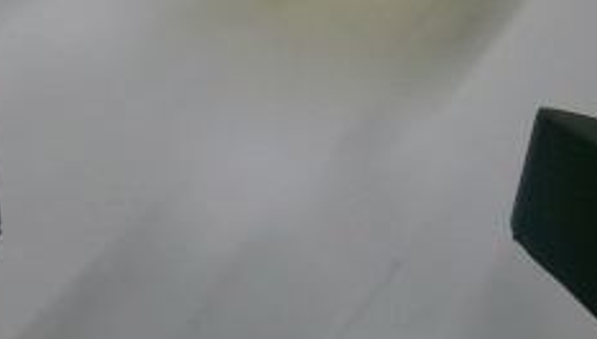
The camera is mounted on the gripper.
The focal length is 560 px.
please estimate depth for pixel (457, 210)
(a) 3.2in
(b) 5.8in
(b) 5.8in

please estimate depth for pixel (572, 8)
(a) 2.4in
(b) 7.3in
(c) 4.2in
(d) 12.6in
(b) 7.3in

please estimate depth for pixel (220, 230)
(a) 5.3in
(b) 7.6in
(a) 5.3in

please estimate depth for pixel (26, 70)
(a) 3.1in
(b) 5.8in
(b) 5.8in

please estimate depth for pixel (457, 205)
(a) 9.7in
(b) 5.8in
(b) 5.8in

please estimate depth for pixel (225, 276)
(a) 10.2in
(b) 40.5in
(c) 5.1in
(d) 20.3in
(c) 5.1in

